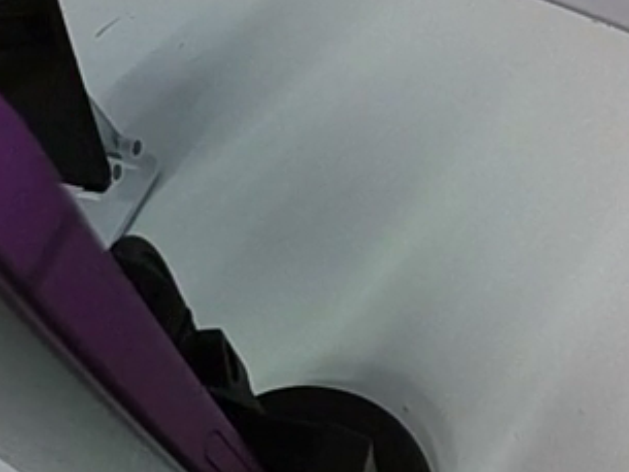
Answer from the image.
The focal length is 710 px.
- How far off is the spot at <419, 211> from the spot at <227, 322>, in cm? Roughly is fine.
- 12 centimetres.
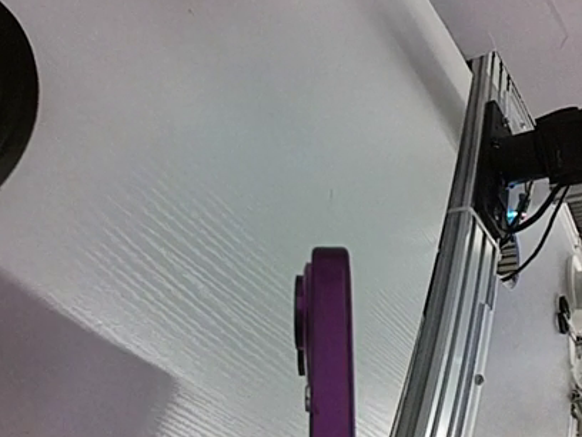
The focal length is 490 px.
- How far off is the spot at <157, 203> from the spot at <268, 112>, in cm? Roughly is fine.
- 11 centimetres.
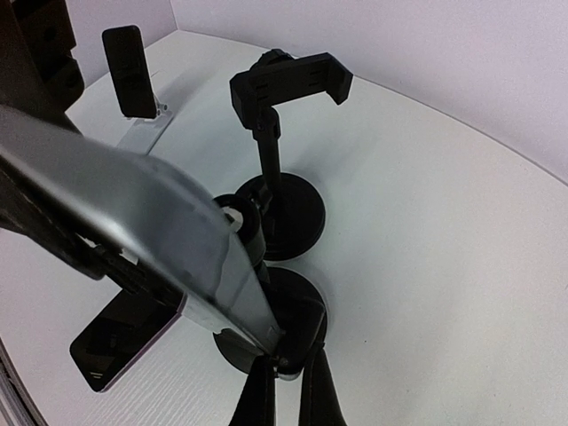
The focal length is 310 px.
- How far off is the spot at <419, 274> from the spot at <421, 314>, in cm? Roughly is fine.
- 5 centimetres.
